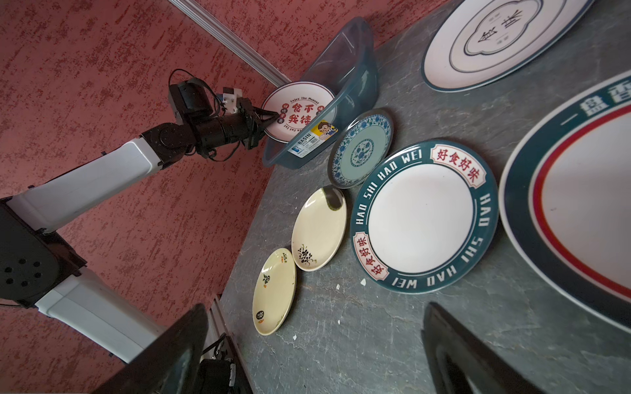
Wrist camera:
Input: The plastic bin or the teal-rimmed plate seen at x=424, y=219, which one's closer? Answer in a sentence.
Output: Between the plastic bin and the teal-rimmed plate seen at x=424, y=219, the nearer to the camera turns out to be the teal-rimmed plate.
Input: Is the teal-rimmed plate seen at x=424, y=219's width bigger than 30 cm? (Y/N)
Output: N.
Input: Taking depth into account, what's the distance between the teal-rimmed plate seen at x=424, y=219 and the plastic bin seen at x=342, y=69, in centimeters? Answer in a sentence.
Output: Going straight from the teal-rimmed plate seen at x=424, y=219 to the plastic bin seen at x=342, y=69 covers 44.3 cm.
